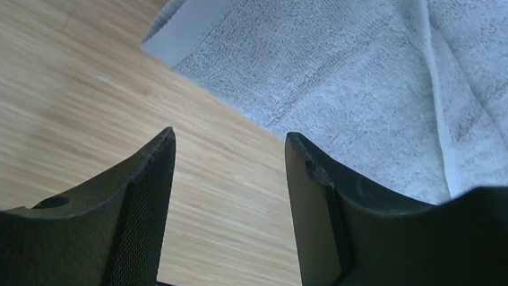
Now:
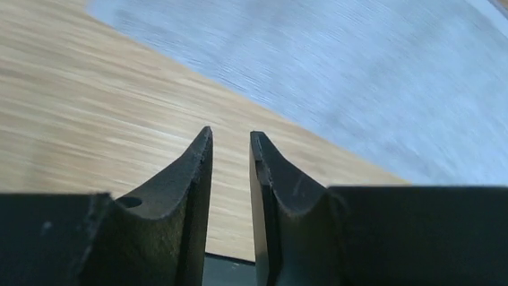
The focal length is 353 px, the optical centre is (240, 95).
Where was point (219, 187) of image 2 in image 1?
[233, 251]
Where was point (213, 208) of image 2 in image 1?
[220, 263]
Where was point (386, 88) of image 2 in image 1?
hidden
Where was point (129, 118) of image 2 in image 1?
[183, 200]
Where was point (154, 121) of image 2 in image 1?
[205, 205]
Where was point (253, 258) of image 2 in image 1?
out of view
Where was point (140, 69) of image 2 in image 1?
[214, 171]
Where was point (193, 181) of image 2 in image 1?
on the gripper
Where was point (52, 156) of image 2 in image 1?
hidden
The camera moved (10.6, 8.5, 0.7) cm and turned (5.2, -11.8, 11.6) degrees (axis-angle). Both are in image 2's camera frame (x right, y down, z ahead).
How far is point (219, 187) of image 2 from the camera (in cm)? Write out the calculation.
Match in image 1: (233, 251)
Lens distortion: small
With the camera's turn undone = (233, 251) rotated by (-5.2, 11.8, -11.6) degrees = (345, 286)
Shift in x = 345 - 219 = 126 px
Pixels from centre = 345 - 240 = 105 px
Depth = (focal length · move right - pixels from centre · move ahead) / shift = (353 · 10.6 - 105 · 0.7) / 126 = (3741.8 - 73.5) / 126 = 3668.3 / 126 = 29.1 cm
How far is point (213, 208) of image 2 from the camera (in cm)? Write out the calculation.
Match in image 1: (220, 263)
Lens distortion: small
With the camera's turn undone = (220, 263) rotated by (-5.2, 11.8, -11.6) degrees = (334, 301)
Shift in x = 334 - 213 = 121 px
Pixels from centre = 334 - 240 = 94 px
Depth = (focal length · move right - pixels from centre · move ahead) / shift = (353 · 10.6 - 94 · 0.7) / 121 = (3741.8 - 65.8) / 121 = 3676 / 121 = 30.4 cm
